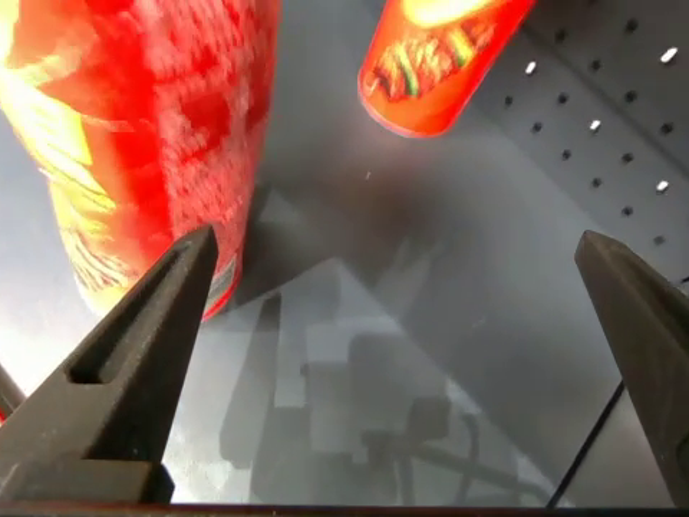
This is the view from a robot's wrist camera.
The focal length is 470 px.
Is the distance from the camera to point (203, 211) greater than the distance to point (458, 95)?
no

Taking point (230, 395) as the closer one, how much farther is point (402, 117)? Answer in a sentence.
That's about 3.4 in.

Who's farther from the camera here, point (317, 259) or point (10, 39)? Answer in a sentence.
The more distant is point (317, 259).

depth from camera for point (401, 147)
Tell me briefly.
Looks like 12.2 in.

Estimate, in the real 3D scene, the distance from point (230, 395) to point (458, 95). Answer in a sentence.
It comes to 8.3 in.

